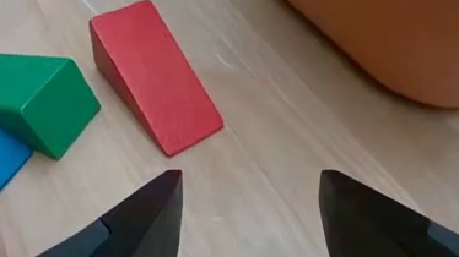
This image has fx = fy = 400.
which direction should the robot hand go, and how much, to face the red wedge at pixel <152, 76> straight on
Report lengths in millimeters. Digits only. Positive means right and down.
-36, -14

How far into the scene is the red wedge at pixel <152, 76>, counting from the camera? Report lengths in millimeters. Digits only.
162

